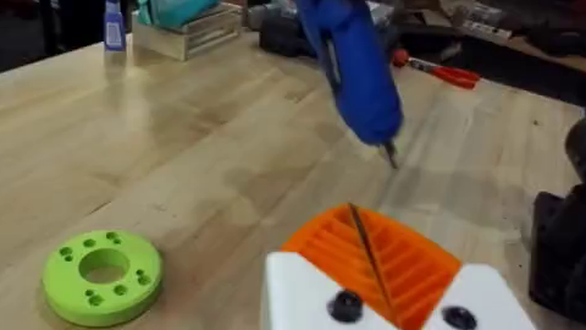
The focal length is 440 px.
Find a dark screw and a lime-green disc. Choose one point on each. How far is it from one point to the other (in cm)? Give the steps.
Dark screw: pixel (347, 303), depth ≈ 11.1 cm
Lime-green disc: pixel (92, 302), depth ≈ 32.5 cm
Offset across the image ≈ 14.5 cm
Depth offset = 32.5 - 11.1 = 21.4 cm
Total distance = √(offset across the image² + depth offset²) = √(14.5² + 21.4²) = 25.8 cm
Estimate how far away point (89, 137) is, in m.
0.532
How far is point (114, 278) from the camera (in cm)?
36.2
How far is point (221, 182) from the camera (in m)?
0.494
